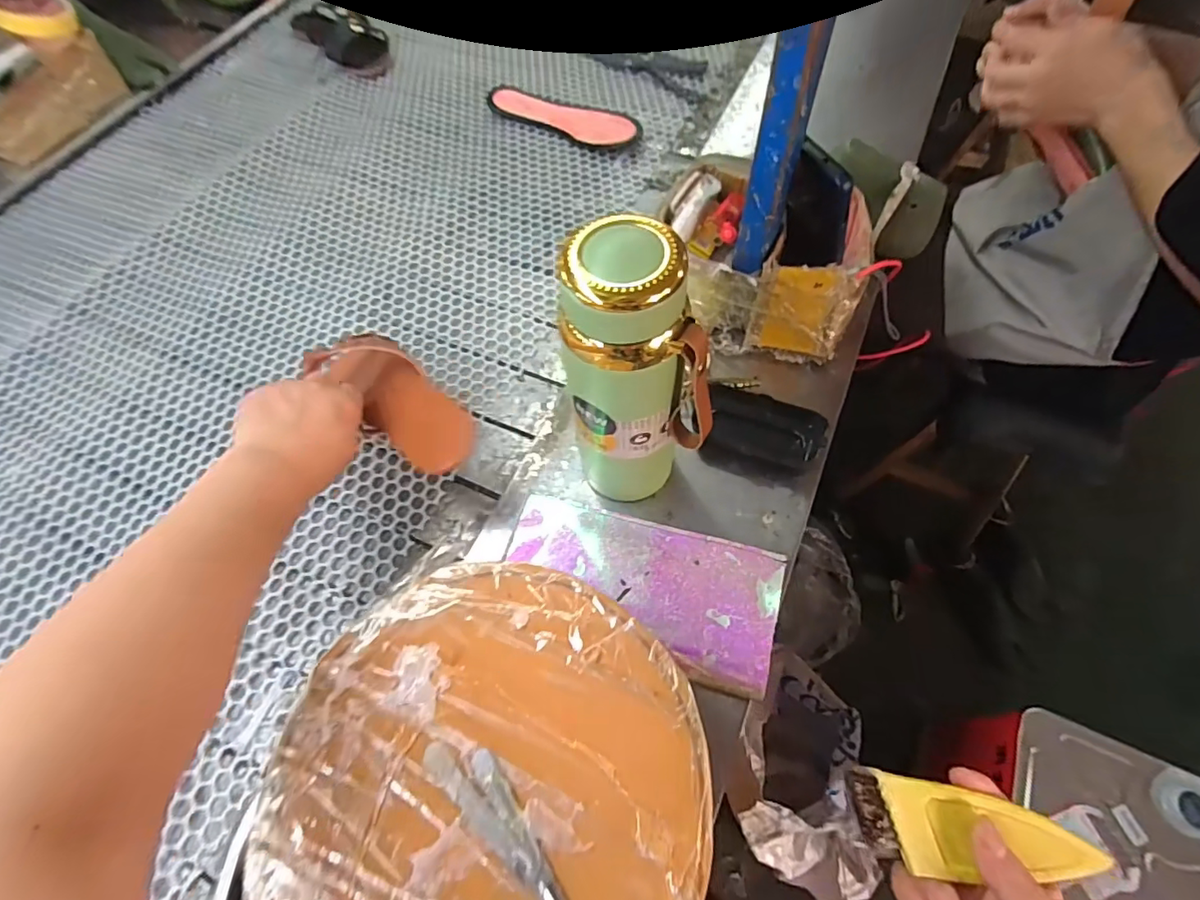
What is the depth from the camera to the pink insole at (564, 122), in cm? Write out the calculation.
Opposite edges: (486, 101), (640, 137)
Physical size across the line of sight ≈ 22.0 cm
Apparent size = sqrt((640 - 486)^2 + (137 - 101)^2) = 158 px
Focal length ≈ 560 px
Distance = focal length * physical size / apparent size = 560 * 22.0 / 158 = 78.0 cm
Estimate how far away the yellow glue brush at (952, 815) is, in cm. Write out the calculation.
Opposite edges: (855, 813), (1114, 867)
Physical size across the line of sight ≈ 14.4 cm
Apparent size = sqrt((1114 - 855)^2 + (867 - 813)^2) = 265 px
Distance = focal length * physical size / apparent size = 560 * 14.4 / 265 = 30.4 cm
